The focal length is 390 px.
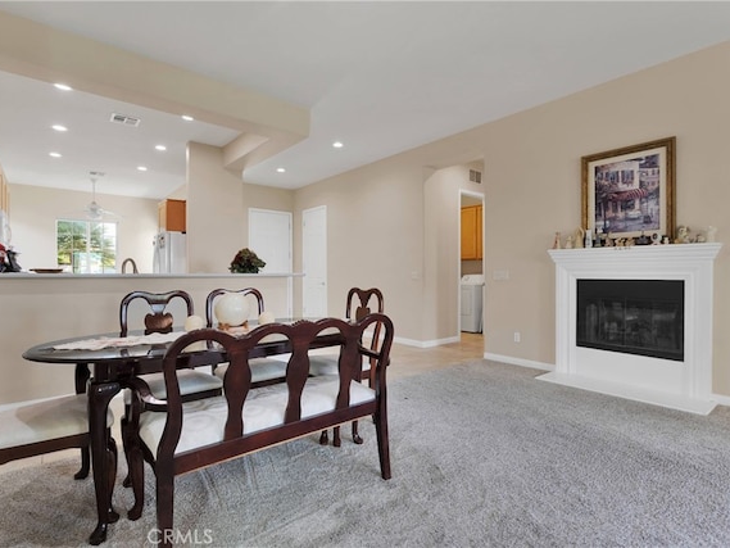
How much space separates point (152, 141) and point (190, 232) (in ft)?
4.18

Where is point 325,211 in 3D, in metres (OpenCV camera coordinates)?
(-0.73, -1.15, 7.11)

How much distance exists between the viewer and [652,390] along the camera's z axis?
3264 mm

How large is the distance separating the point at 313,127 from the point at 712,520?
4548 mm

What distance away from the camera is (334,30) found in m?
2.75

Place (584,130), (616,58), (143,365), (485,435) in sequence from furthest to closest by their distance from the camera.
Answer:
(584,130)
(616,58)
(485,435)
(143,365)

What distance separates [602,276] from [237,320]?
10.5 ft

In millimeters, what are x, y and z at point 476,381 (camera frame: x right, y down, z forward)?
(1049, 1015, 3675)

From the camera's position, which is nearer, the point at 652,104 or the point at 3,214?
the point at 652,104

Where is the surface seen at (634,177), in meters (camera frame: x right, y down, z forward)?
(2.37, -0.85, 3.45)

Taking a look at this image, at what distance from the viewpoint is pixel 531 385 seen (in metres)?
3.53

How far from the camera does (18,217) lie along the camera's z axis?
728 centimetres

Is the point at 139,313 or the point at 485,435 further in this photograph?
the point at 139,313

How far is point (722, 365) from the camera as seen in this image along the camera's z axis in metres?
3.04

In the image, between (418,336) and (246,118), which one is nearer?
(246,118)

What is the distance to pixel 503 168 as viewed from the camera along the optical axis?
14.6 ft

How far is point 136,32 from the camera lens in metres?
2.74

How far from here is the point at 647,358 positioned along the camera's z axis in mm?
3354

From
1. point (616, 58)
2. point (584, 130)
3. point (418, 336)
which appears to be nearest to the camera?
point (616, 58)

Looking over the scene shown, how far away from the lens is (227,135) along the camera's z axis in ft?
15.5

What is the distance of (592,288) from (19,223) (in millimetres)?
9436

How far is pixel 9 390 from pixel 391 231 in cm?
454

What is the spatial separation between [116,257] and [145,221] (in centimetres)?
98
